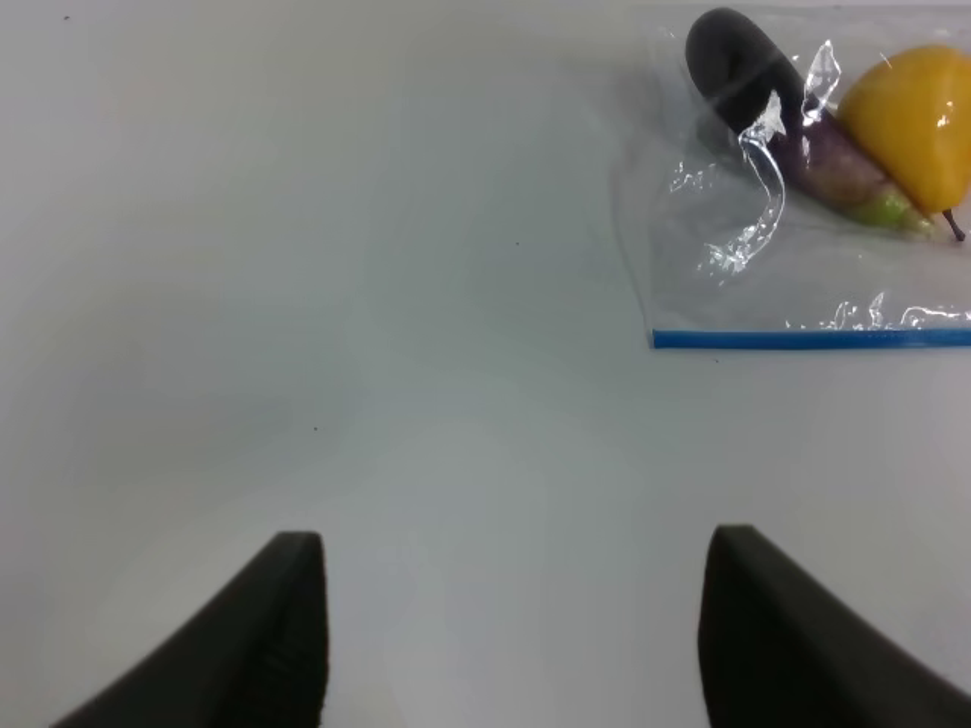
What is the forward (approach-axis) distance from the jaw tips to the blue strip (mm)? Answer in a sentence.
In the pointing direction, the distance still to close between the jaws and the blue strip is 303mm.
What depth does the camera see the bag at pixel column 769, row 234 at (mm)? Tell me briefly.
The distance from the camera to the bag is 475mm.
